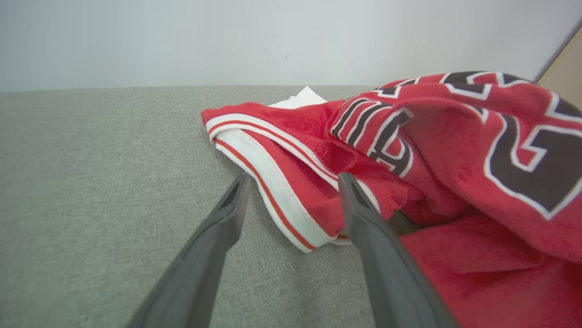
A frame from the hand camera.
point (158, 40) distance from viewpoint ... 37.8 cm
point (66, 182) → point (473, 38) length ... 100.2 cm
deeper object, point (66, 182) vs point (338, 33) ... point (338, 33)
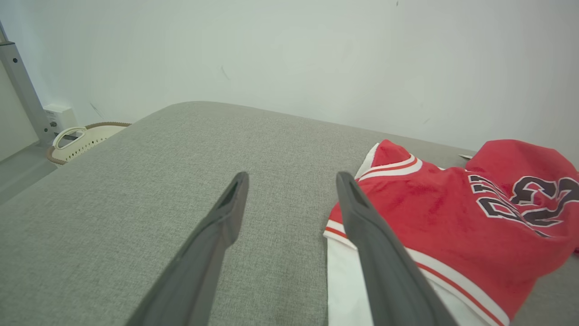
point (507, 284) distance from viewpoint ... 16.4 cm
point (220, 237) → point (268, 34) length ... 55.8 cm
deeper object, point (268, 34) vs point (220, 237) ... point (268, 34)
